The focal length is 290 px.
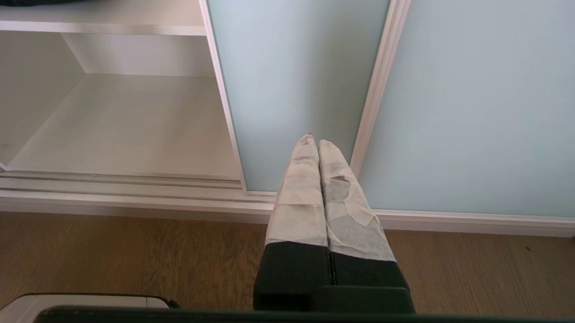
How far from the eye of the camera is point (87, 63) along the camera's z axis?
3.926 feet

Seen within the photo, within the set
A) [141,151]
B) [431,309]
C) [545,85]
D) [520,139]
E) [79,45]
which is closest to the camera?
[545,85]

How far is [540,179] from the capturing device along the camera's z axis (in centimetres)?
68.0

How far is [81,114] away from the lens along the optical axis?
1.070 metres

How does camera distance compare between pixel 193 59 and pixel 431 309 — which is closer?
pixel 431 309

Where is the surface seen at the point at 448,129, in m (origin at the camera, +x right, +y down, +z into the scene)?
(0.311, -0.061, 0.559)

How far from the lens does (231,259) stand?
2.668 feet

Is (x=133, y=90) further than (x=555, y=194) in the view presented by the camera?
Yes

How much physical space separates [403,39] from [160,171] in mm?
782

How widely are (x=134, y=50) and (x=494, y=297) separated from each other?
1461 mm

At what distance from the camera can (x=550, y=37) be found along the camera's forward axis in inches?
16.16

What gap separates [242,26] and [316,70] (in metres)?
0.144

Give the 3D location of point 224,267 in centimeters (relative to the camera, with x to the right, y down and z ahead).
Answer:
(-17.6, 29.4, 79.9)

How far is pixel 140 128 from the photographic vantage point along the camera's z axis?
3.371 ft

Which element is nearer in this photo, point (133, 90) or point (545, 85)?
point (545, 85)

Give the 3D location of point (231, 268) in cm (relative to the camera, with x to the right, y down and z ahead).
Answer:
(-15.8, 29.5, 79.9)

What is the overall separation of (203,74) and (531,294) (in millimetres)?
1326

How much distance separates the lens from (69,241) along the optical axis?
2.773 feet

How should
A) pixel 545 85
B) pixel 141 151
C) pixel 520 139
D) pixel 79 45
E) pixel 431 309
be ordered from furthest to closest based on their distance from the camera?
pixel 79 45 → pixel 141 151 → pixel 431 309 → pixel 520 139 → pixel 545 85

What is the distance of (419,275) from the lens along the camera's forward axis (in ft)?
2.620

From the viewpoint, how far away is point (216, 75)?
0.534m

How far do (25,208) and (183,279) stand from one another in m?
0.578

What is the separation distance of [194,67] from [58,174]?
2.028 feet
